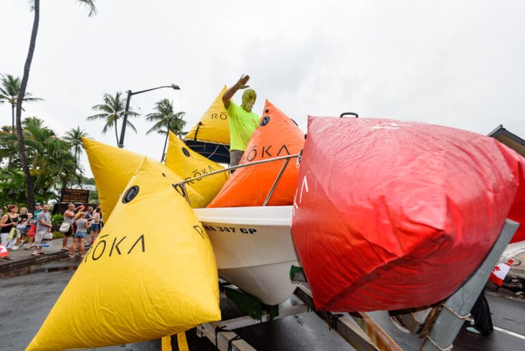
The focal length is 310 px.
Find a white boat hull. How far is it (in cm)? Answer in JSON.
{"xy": [253, 248], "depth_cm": 292.4}
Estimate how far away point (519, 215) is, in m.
1.800
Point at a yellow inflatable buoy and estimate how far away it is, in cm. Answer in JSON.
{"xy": [119, 173], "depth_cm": 411.1}
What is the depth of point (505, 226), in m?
1.613
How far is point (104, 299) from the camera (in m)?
2.343
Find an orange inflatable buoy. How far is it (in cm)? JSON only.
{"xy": [265, 174], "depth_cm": 325.5}
